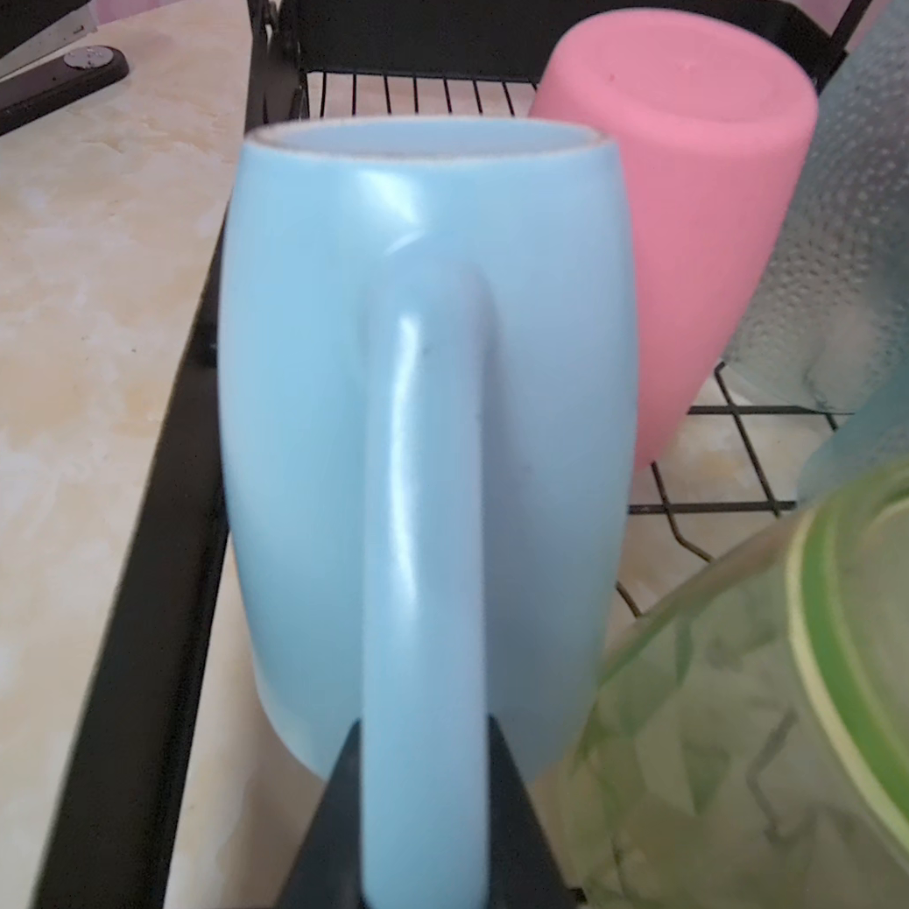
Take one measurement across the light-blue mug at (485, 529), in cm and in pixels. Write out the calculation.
Physical span ~ 6.5 cm
Edge pixels: (232, 529), (623, 529)
Span in pixels = 623 - 232 = 391 px
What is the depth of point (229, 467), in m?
0.100
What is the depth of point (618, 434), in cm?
9.4
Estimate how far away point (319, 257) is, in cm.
7.9
